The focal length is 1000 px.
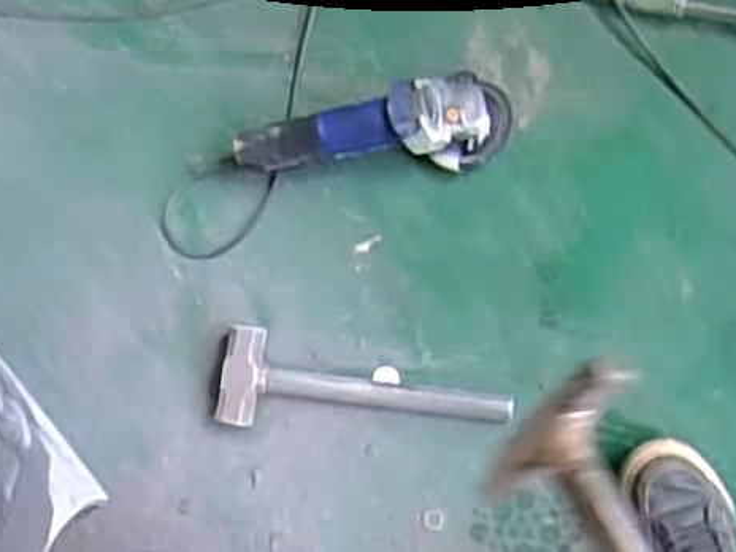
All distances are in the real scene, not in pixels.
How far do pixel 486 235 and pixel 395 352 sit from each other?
163 mm

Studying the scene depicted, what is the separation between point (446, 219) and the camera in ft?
3.552

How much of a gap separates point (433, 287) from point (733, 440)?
0.354m

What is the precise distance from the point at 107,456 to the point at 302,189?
377mm

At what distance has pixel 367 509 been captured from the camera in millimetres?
1098

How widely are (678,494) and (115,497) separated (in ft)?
2.025

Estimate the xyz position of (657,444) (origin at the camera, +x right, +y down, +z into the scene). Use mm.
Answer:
(291, 170, 998)

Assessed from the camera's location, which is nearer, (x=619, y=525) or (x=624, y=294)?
(x=619, y=525)

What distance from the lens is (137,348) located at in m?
1.148

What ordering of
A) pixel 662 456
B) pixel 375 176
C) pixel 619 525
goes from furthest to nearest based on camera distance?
pixel 375 176 → pixel 662 456 → pixel 619 525

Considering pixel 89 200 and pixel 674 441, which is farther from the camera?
pixel 89 200

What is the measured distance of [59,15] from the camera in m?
1.189

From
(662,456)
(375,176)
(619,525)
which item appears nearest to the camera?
(619,525)

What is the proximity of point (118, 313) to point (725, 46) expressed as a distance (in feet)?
2.387

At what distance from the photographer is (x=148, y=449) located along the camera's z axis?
114.0cm

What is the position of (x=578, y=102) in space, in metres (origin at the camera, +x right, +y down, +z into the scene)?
(0.223, -0.184, 1.054)

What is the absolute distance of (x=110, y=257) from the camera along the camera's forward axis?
1.161 meters

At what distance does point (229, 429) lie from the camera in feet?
3.705

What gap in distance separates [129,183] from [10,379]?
0.389 metres

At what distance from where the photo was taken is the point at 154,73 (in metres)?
1.156

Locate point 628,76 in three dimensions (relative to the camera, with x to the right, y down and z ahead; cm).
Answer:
(27.2, -20.8, 103.7)

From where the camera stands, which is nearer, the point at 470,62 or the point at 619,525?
the point at 619,525

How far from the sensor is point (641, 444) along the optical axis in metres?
1.011
